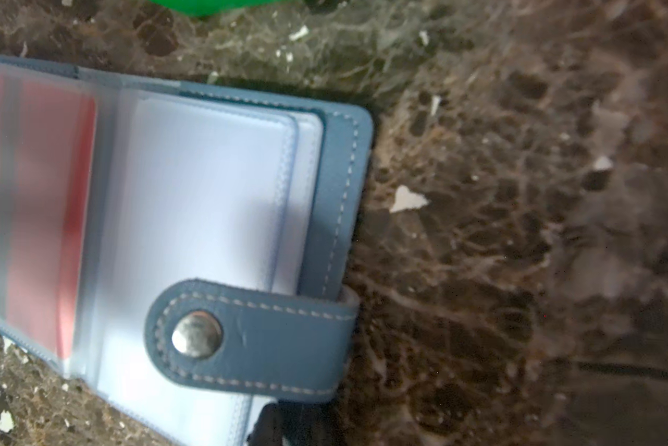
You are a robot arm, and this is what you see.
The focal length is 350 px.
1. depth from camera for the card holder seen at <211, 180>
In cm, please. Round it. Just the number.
10
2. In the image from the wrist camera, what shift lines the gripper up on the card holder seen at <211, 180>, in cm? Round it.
left: 2, then up: 5
